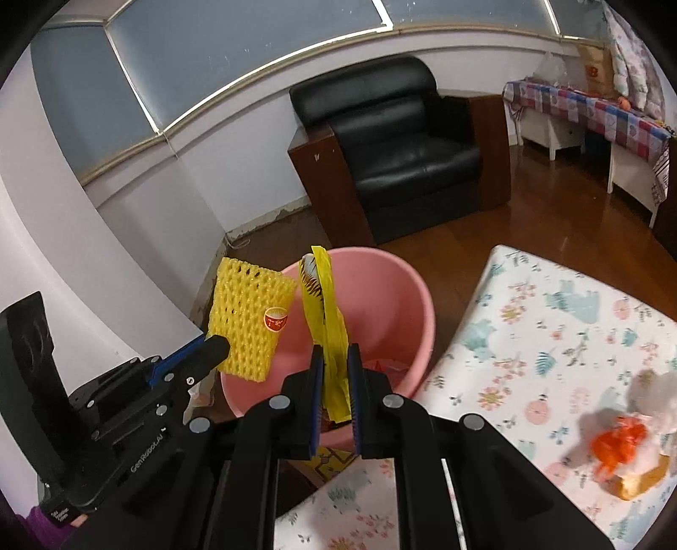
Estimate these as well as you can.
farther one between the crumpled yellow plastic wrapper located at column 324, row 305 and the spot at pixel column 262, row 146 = spot at pixel column 262, row 146
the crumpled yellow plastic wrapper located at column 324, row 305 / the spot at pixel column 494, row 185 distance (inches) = 46
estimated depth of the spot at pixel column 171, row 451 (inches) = 2
